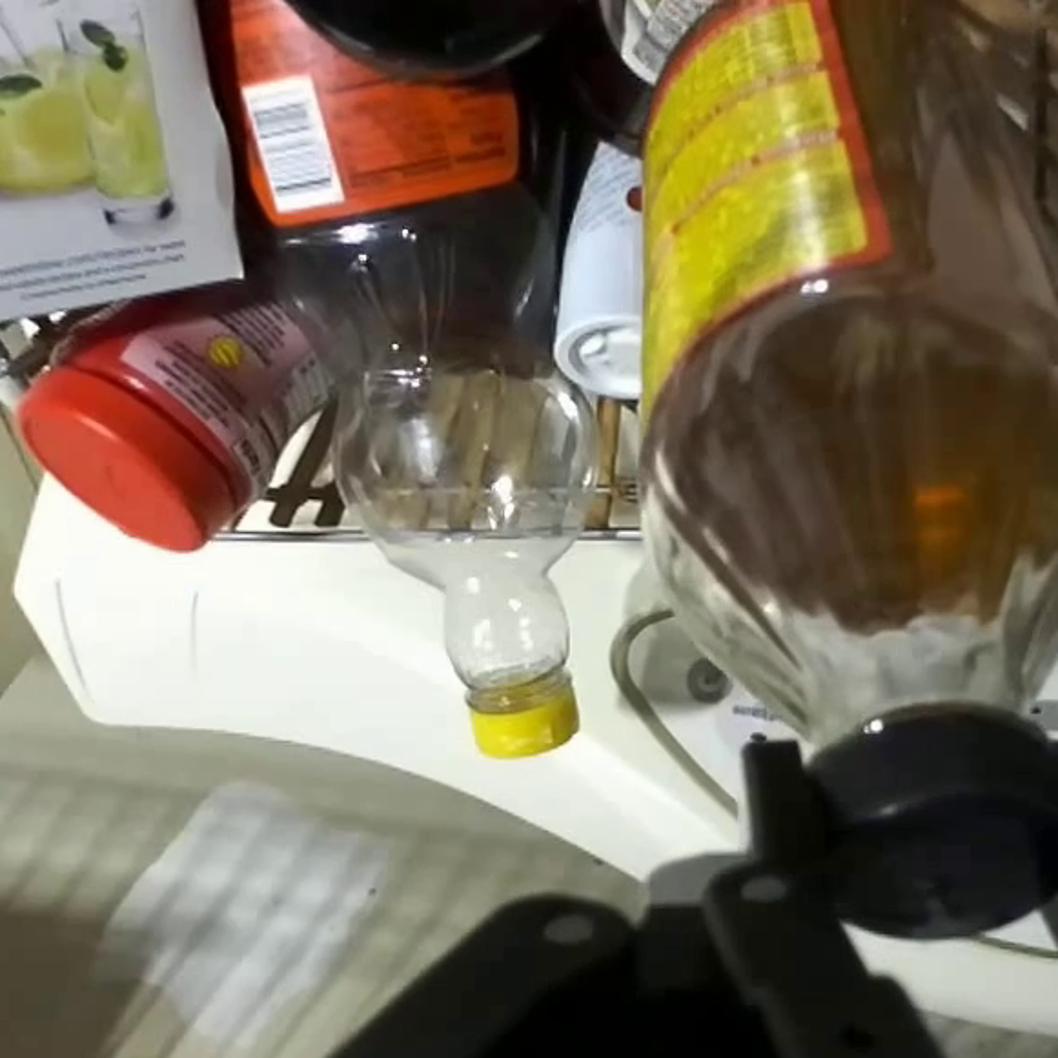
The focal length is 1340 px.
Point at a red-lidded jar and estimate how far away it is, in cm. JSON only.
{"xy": [173, 397], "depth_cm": 37.2}
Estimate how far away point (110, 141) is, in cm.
32.9
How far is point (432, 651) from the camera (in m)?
0.540
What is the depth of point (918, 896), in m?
0.156
